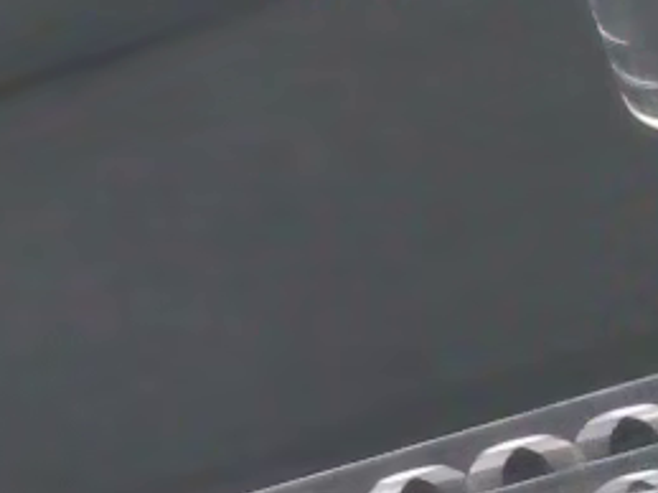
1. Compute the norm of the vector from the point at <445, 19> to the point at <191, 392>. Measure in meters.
About 0.148 meters, straight-line.
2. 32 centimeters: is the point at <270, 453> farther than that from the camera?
Yes
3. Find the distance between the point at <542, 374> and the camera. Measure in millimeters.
It's roughly 426 millimeters from the lens.
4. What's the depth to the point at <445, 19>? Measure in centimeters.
Maybe 49.6 centimeters.
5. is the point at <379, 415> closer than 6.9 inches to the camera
No
